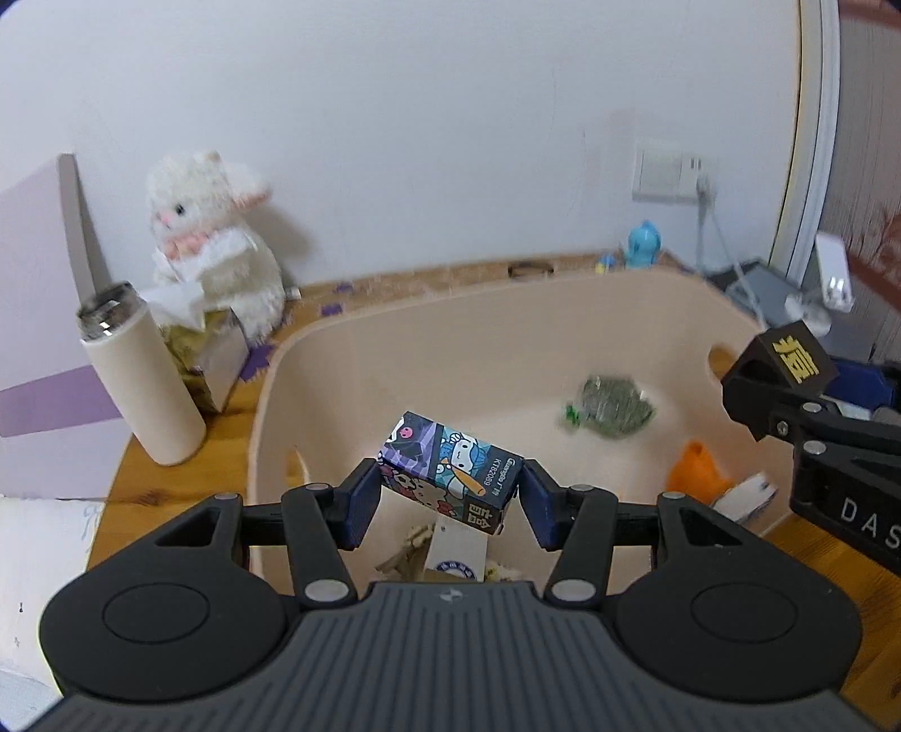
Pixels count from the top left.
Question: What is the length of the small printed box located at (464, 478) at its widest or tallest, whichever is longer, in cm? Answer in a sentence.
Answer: The longest side of the small printed box located at (464, 478) is approximately 4.7 cm.

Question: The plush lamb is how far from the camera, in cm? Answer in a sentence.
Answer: From the lens, the plush lamb is about 34.3 cm away.

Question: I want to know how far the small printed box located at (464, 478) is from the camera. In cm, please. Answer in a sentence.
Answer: The photo places the small printed box located at (464, 478) at a depth of 13.7 cm.

